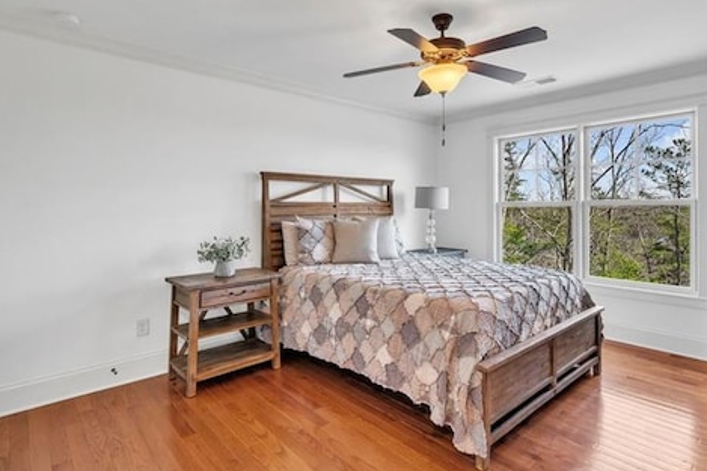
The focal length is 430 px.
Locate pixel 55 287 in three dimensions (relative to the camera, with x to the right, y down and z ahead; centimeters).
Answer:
(-198, 33, 308)

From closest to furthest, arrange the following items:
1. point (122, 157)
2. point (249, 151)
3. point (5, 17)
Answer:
point (5, 17), point (122, 157), point (249, 151)

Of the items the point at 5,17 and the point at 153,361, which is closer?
the point at 5,17

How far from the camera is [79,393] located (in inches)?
124

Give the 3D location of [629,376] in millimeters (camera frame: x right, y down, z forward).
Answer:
(2091, 1059, 3164)

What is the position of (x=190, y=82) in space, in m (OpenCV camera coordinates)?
(-1.31, -1.25, 3.55)

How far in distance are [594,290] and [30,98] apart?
4.84 metres

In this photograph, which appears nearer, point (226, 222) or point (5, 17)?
point (5, 17)

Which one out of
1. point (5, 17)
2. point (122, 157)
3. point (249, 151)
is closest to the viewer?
point (5, 17)

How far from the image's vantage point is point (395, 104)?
4.75 m

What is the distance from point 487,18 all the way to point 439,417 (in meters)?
2.35

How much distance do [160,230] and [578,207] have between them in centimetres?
386

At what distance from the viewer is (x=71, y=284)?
3.14 m

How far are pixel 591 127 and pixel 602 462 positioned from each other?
318 cm

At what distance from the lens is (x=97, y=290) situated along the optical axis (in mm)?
3234

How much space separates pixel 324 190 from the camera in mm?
4467

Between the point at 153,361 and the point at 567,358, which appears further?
the point at 153,361

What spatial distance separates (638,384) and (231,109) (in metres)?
3.87

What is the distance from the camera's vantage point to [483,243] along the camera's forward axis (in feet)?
16.7

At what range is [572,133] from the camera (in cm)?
428

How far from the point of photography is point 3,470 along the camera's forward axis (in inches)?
91.7

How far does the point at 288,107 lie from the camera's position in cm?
414

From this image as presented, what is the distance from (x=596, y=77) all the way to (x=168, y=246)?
393 centimetres
